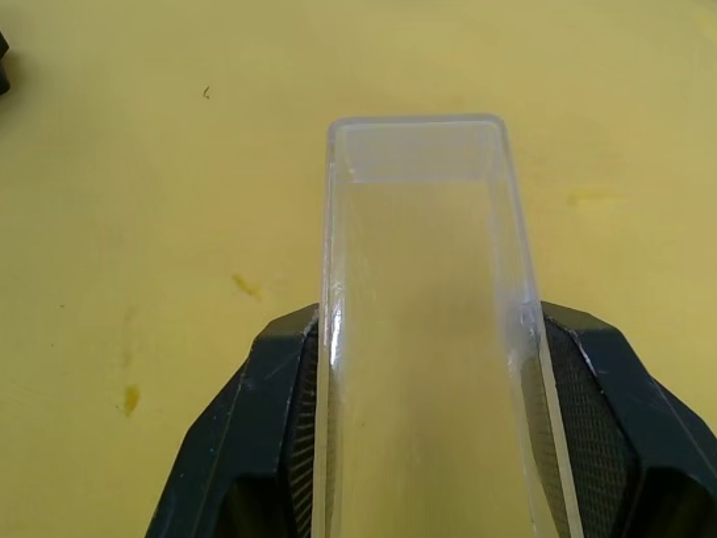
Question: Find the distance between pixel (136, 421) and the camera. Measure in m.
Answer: 0.123

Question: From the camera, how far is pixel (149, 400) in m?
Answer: 0.126

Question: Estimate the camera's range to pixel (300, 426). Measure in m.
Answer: 0.067

